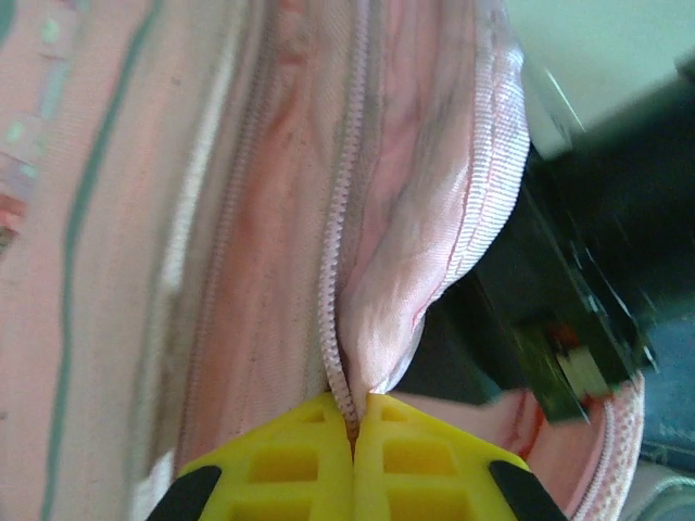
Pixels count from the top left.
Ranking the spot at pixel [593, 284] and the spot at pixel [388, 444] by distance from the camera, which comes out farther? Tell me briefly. The more distant is the spot at pixel [593, 284].
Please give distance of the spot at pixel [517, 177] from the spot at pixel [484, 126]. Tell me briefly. It's about 0.013 metres.
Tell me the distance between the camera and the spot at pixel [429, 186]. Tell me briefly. The camera is 0.086 metres from the spot at pixel [429, 186].
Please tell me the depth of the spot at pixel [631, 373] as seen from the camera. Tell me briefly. Around 0.083 metres.
